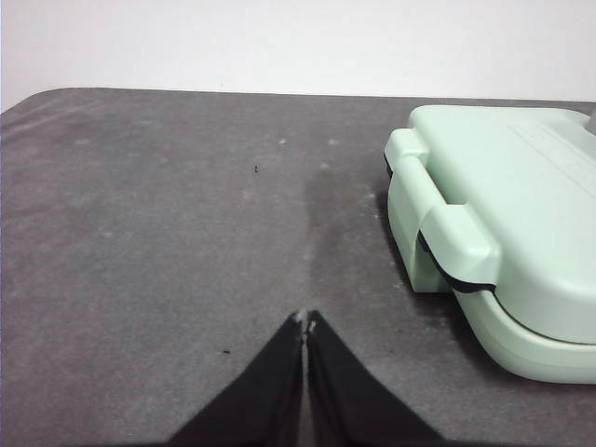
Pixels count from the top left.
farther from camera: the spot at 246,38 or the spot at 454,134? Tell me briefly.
The spot at 246,38.
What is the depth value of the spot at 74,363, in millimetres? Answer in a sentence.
It's about 242 mm away.
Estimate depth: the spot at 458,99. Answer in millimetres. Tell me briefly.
701 mm.
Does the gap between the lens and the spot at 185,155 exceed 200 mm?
Yes.
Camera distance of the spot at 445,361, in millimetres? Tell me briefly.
254 mm or so.
